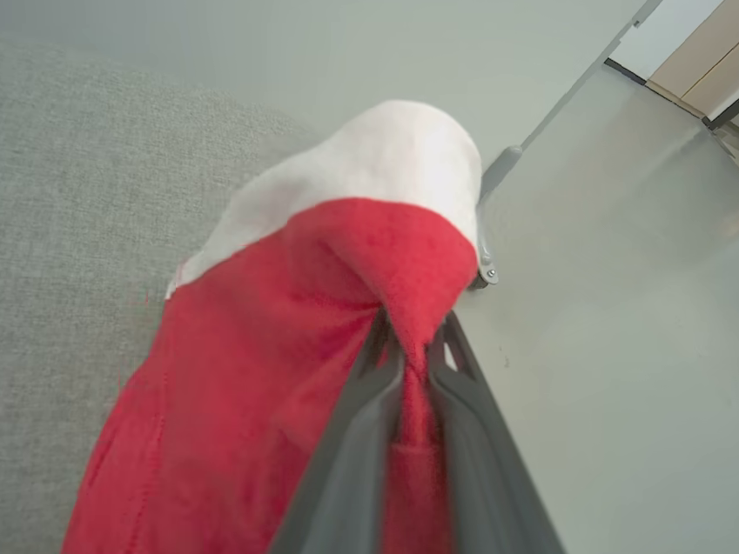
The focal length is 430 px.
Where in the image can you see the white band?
[382, 167]

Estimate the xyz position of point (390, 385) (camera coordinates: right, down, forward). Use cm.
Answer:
(0.4, 2.0, 7.8)

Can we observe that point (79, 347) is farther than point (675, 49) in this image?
No

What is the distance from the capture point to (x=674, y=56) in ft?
8.938

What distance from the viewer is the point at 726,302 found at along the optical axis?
1.507m

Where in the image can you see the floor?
(669, 316)

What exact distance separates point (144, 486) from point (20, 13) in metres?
0.572

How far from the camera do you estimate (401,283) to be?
3.54 inches

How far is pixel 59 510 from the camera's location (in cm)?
14.9

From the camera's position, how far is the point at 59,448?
0.159 m

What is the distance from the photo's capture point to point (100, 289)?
19.6 cm

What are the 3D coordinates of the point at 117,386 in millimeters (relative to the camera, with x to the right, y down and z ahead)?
(-101, 44, 178)

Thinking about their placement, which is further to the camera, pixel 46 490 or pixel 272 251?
pixel 46 490

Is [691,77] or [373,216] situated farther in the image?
[691,77]

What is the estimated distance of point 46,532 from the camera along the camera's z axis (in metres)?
0.144

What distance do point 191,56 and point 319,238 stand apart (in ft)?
1.848

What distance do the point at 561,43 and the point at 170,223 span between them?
644 mm

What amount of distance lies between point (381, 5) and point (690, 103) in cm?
354.3

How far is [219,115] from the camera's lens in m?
0.306
